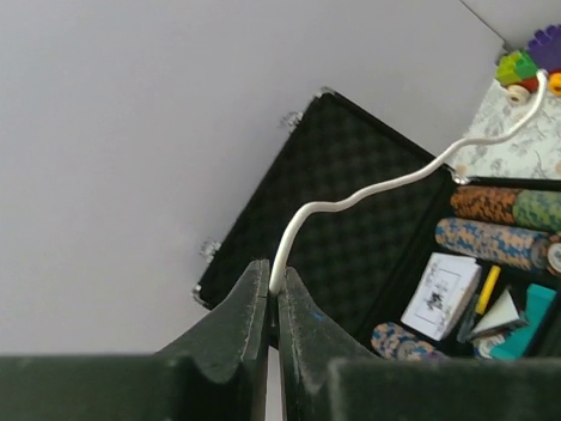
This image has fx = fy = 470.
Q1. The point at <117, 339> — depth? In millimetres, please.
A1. approximately 545 millimetres

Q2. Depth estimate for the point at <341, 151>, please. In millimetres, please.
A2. approximately 576 millimetres

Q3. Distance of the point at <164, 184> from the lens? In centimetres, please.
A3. approximately 56.1 centimetres

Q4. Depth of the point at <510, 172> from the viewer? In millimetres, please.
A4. approximately 568 millimetres

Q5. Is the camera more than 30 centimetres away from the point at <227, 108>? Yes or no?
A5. yes

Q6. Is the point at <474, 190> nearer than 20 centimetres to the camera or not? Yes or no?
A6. no

